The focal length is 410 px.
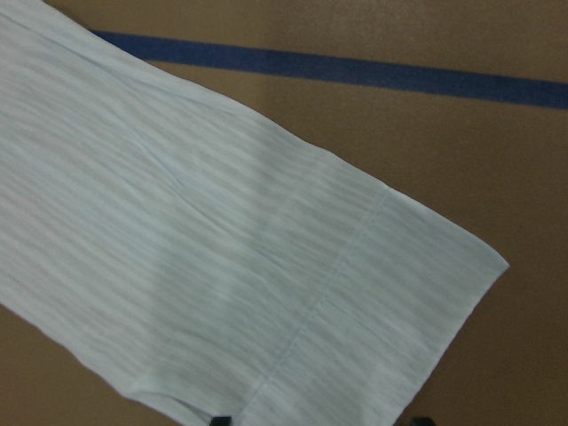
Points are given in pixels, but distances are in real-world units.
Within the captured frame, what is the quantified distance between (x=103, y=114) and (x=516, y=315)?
0.182 metres

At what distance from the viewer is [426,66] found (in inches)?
6.33

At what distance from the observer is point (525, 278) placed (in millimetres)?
155

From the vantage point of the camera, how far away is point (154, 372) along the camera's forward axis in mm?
165

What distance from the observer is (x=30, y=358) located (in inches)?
6.71

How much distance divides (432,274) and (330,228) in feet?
0.140

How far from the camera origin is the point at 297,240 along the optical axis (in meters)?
0.162

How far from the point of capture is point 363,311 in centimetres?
15.9

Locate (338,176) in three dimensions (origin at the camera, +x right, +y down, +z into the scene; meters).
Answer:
(0.021, -0.014, 0.162)

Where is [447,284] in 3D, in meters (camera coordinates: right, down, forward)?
(0.062, 0.028, 0.157)

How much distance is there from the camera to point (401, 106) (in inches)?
6.33

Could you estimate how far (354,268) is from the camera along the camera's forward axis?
0.525ft

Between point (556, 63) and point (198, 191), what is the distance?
147 mm

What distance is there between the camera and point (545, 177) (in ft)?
0.509

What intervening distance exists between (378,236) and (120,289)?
0.106 m

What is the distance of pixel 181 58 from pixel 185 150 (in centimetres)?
3.8

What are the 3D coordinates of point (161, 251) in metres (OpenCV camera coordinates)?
(-0.050, 0.016, 0.167)

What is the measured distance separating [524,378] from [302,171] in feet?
0.376
